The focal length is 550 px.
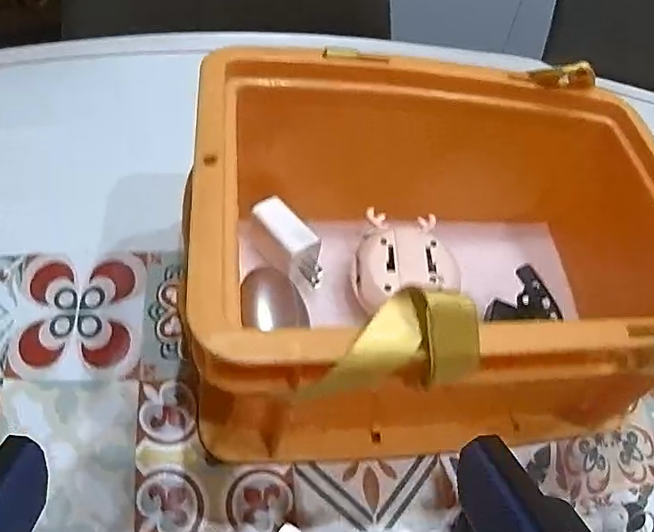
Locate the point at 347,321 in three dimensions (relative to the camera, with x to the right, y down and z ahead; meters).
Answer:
(0.014, 0.036, 0.354)

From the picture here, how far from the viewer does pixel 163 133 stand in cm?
45.1

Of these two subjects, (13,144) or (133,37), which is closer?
(13,144)

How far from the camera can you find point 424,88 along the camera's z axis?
317 millimetres

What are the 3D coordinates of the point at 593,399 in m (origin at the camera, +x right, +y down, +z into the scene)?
(0.175, 0.083, 0.317)

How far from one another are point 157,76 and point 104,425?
13.75 inches

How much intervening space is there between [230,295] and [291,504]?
0.15m

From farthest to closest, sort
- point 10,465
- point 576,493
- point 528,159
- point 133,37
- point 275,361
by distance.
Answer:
point 133,37, point 528,159, point 576,493, point 275,361, point 10,465

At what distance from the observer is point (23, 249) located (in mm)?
360

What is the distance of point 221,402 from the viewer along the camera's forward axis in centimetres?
29.9

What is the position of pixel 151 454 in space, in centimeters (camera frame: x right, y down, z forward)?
(-10.0, 11.0, 29.3)

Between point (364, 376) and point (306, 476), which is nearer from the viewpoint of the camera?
point (364, 376)

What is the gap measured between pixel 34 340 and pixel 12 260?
0.07 meters

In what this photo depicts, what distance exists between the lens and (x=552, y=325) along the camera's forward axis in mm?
213

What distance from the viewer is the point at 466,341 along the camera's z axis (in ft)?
0.64

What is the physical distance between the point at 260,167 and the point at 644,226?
0.26 metres

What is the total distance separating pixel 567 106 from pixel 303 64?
0.18 m

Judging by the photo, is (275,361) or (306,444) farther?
(306,444)

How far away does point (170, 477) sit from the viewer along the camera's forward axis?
0.943 ft

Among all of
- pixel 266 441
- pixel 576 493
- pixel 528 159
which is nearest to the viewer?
pixel 266 441

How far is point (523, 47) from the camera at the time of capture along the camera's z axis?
106.5 centimetres

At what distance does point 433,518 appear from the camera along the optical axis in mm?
299

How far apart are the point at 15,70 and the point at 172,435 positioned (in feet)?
1.41
